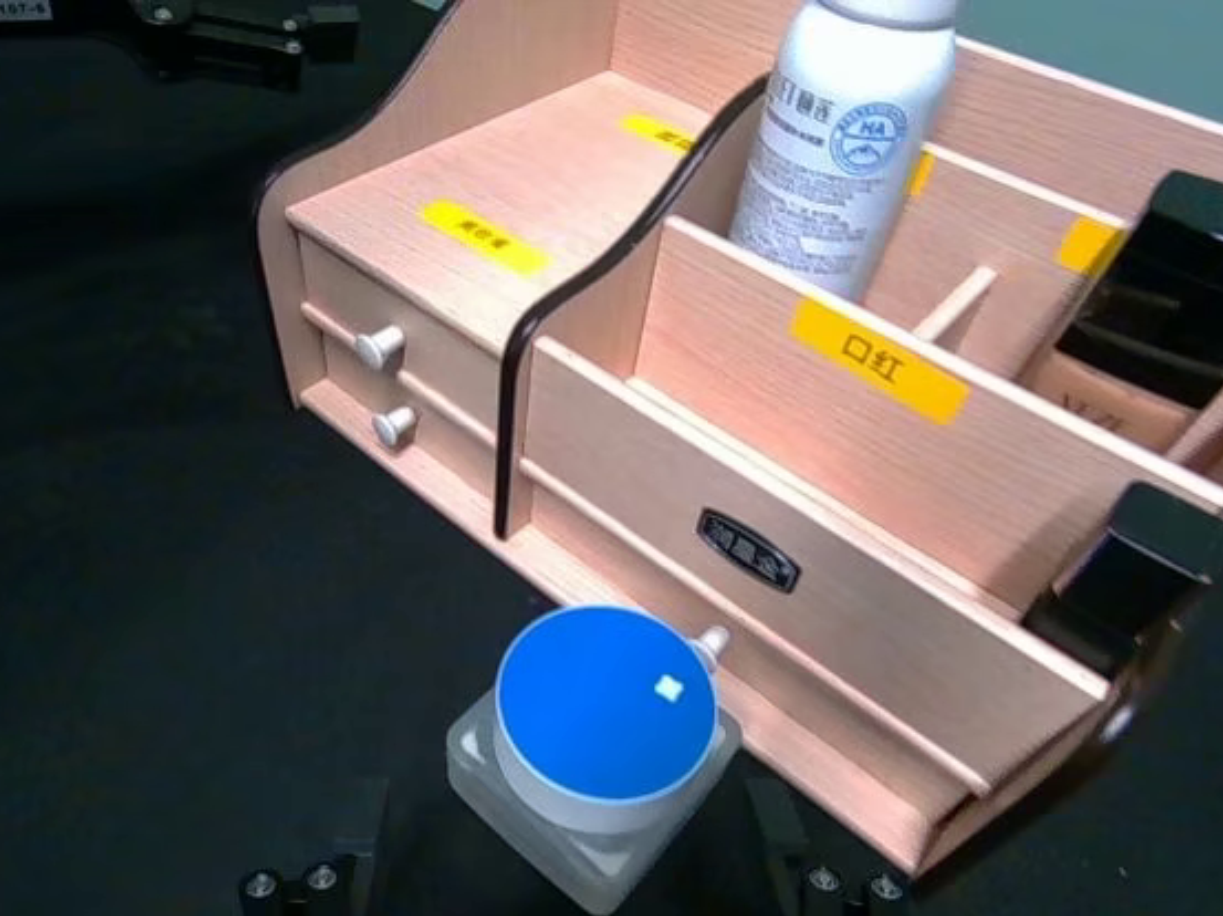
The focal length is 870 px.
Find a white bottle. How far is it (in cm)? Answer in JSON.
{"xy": [863, 71], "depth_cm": 20.8}
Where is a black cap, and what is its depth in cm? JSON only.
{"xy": [1162, 547], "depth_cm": 16.0}
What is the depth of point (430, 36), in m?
0.295
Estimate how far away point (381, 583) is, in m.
0.293
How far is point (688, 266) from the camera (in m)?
0.258
